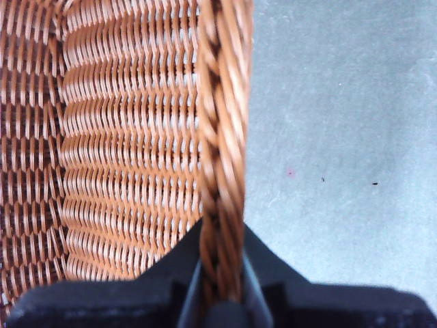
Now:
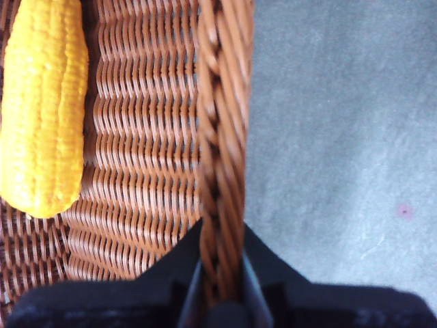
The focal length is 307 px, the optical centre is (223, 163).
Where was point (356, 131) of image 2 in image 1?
[257, 128]
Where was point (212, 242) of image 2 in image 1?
on the gripper
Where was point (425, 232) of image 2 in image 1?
[303, 185]
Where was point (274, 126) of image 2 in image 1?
hidden
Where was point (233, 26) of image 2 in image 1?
moved
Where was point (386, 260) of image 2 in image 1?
[283, 205]
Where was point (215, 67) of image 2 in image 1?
moved
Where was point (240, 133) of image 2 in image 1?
moved
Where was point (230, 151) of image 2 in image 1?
moved
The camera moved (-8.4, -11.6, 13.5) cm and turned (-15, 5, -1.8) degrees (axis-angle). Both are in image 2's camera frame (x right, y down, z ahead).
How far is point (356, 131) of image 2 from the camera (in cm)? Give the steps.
Match in image 1: (257, 128)
Lens distortion: small
Without the rotation = (257, 128) rotated by (15, -5, 1.8) degrees = (234, 43)
Disparity in x = 234 - 356 = -122 px
Pixels from centre = 234 - 223 = 11 px
Depth = (focal length · move right - pixels from centre · move ahead) / disparity = (307 · (-8.4) - 11 · 13.5) / (-122) = (-2578.8 - 148.5) / (-122) = -2727.3 / (-122) = 22.4 cm
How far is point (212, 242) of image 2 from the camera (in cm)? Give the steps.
Match in image 1: it moves with the camera, so can't triangulate
Depth ≈ 9.3 cm
